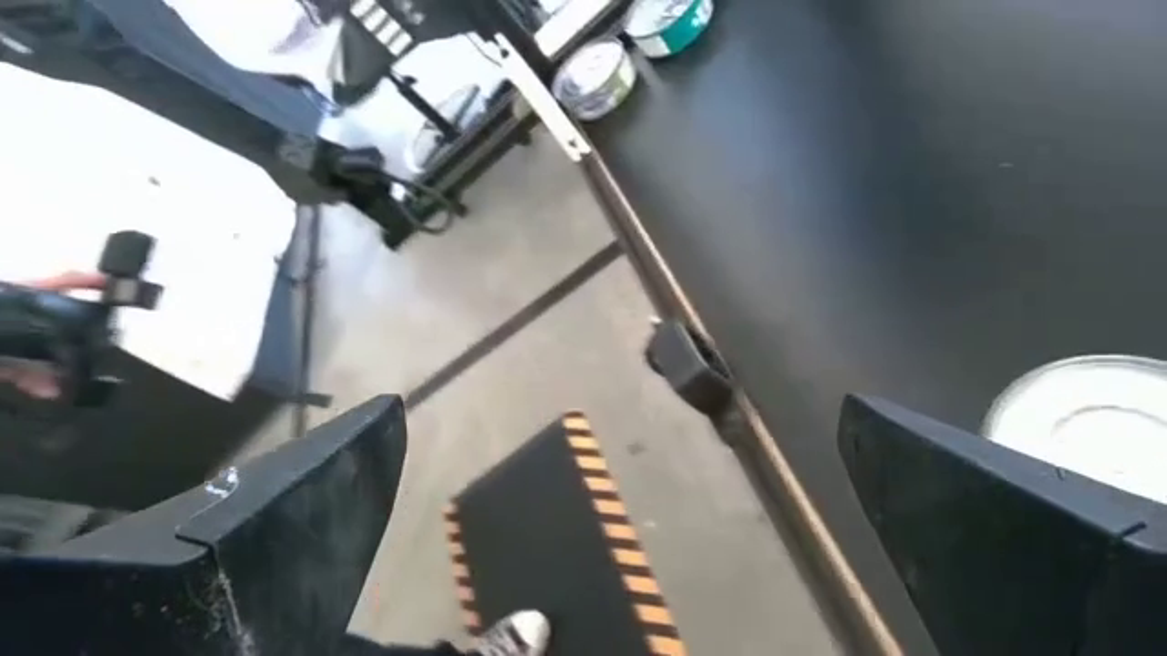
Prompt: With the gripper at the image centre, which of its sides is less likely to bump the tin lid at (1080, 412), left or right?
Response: left

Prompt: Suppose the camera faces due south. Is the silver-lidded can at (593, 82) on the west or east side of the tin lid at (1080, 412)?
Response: east

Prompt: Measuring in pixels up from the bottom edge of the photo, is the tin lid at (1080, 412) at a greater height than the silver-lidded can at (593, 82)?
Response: no

